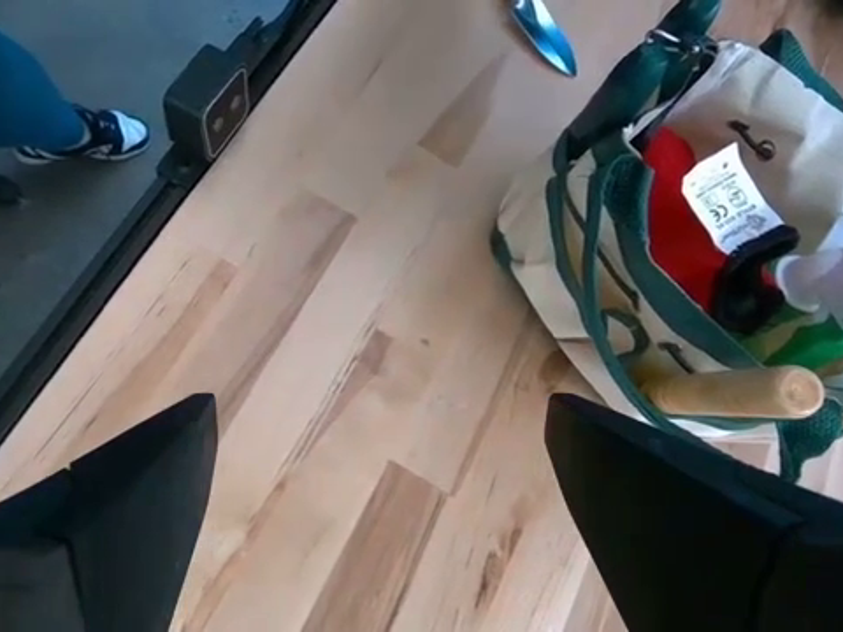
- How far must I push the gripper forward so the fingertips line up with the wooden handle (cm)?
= 9.0
